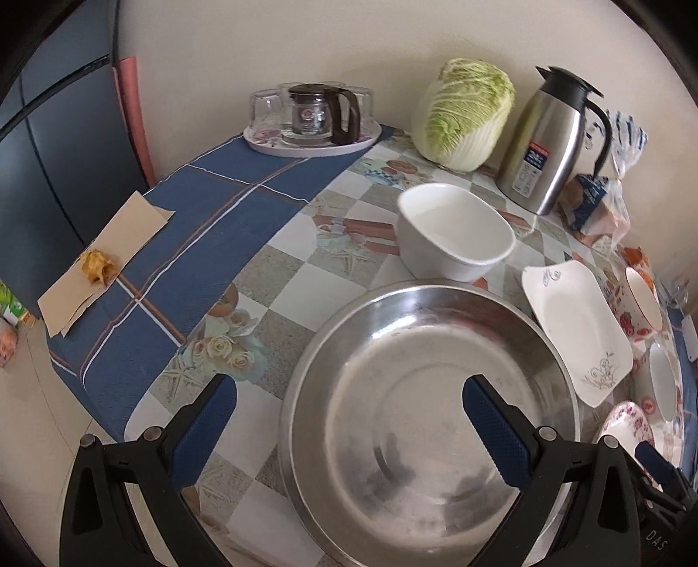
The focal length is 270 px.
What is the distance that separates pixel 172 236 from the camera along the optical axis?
27.0 centimetres

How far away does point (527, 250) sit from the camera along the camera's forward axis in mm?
301

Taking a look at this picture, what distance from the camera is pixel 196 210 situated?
0.978ft

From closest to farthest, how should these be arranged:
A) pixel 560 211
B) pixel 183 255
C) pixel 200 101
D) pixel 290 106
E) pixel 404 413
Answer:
pixel 404 413, pixel 183 255, pixel 290 106, pixel 560 211, pixel 200 101

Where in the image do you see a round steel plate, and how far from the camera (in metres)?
(432, 414), 0.181 metres

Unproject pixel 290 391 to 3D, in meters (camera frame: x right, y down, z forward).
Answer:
(-0.035, 0.056, 0.155)

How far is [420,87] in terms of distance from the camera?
41.4 centimetres

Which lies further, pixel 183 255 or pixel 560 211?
pixel 560 211

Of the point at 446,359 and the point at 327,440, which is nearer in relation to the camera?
the point at 327,440

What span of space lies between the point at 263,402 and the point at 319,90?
0.438m

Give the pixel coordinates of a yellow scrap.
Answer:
[97,267]

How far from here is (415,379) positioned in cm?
19.7

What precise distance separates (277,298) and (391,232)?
14.7cm

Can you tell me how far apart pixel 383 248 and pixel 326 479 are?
0.221m

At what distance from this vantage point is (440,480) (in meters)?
0.151

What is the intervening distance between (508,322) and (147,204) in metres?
0.447

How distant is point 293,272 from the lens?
248 mm

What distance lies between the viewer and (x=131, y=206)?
26.5 cm

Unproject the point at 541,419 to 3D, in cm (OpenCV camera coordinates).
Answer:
(17.2, 10.7, 17.4)
